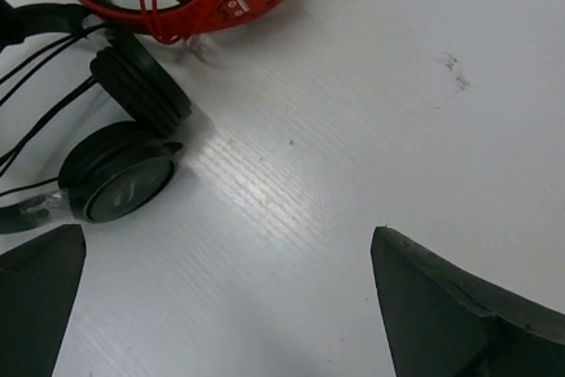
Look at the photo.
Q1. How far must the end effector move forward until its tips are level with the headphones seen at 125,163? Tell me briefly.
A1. Around 114 mm forward.

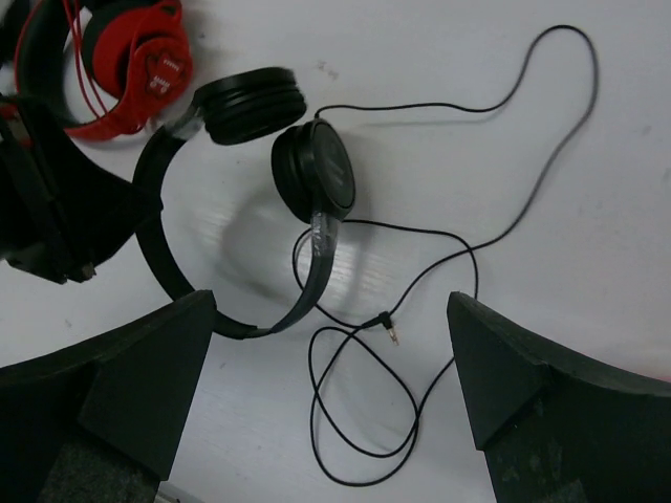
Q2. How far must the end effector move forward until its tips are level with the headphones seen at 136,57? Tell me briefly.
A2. Around 242 mm forward.

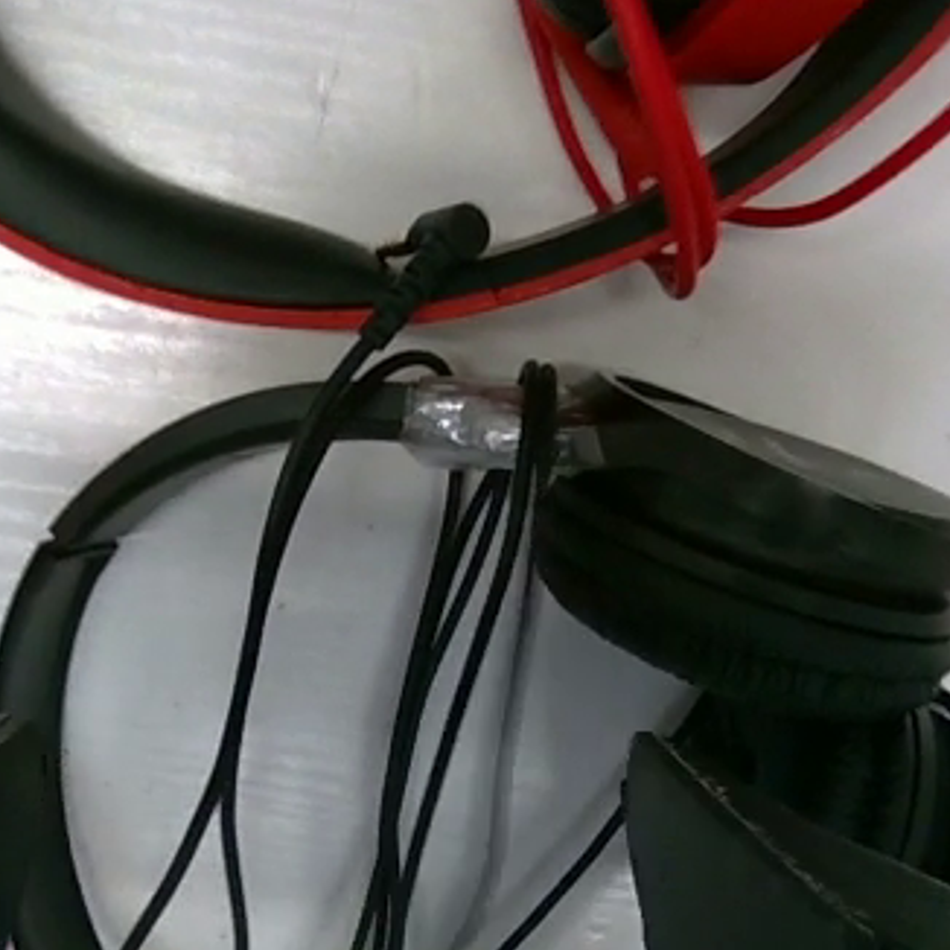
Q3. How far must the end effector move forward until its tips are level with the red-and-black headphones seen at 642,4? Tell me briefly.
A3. Around 62 mm forward.

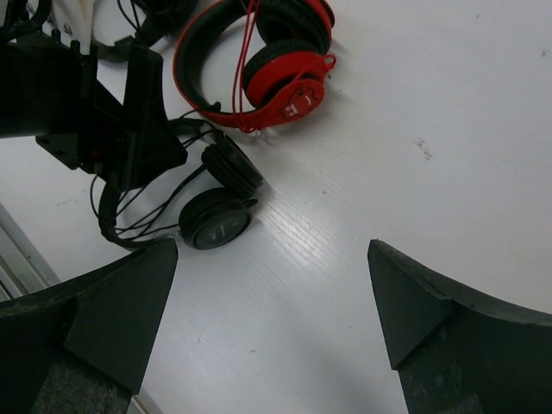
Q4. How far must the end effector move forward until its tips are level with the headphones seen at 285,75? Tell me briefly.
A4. Around 213 mm forward.

